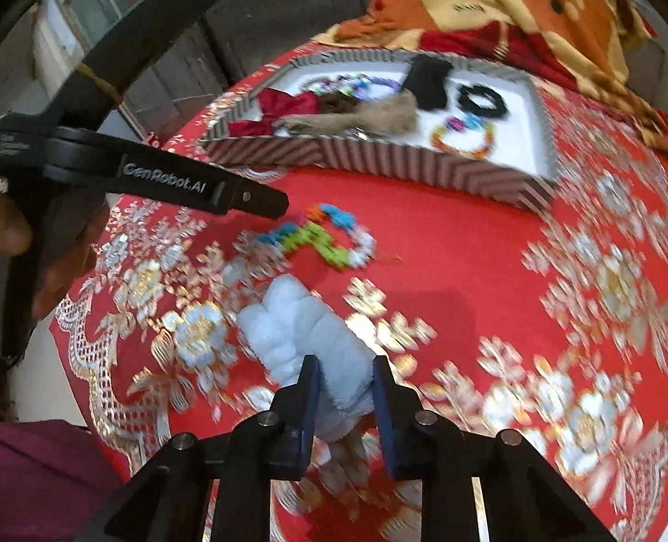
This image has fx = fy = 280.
Query: Distance from the spot at pixel column 133, row 237 to the spot at pixel column 134, row 346, in inches? Answer in JSON.
Result: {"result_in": 5.6}
Query: Tell me whether the spot at pixel column 390, row 221 is closer to the camera than the spot at pixel column 531, row 310. Answer in JSON.
Result: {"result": false}
Query: When you look at this picture and think about how far things are from the camera, which would you say is nearer, the spot at pixel column 519, row 240 or the spot at pixel column 348, row 91? Answer in JSON.
Result: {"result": "spot at pixel column 519, row 240"}
Query: What is the Euclidean distance between the spot at pixel column 390, row 221 and the spot at pixel column 531, row 310, in inches? Answer in JSON.
Result: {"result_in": 4.3}
Query: Camera distance of the spot at pixel column 134, row 346, in inches? Answer in JSON.
Result: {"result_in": 7.6}
Query: What's the straight distance from the spot at pixel column 348, row 91 over to the spot at pixel column 414, row 57, in inches? Answer in JSON.
Result: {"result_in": 3.8}
Query: Is the spot at pixel column 133, row 237 in excess of 6 inches from the lens? Answer in JSON.
Result: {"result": true}
Query: Estimate the camera's range to the spot at pixel column 414, row 57. (Unit: inches) Answer in JSON.
Result: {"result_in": 10.2}
